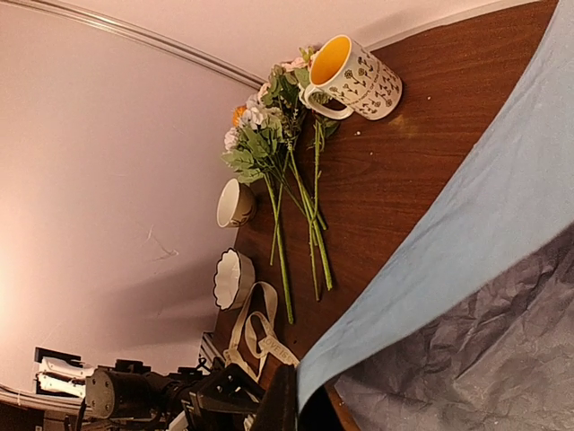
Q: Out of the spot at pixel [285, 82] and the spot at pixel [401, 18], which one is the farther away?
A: the spot at pixel [285, 82]
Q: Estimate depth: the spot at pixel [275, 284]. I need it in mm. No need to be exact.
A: 571 millimetres
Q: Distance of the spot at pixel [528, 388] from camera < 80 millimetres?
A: no
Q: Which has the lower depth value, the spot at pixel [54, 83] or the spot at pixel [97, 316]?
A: the spot at pixel [54, 83]
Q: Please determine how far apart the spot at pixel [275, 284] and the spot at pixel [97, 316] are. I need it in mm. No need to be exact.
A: 482 millimetres
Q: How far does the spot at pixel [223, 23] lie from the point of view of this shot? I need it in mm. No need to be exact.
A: 564 millimetres
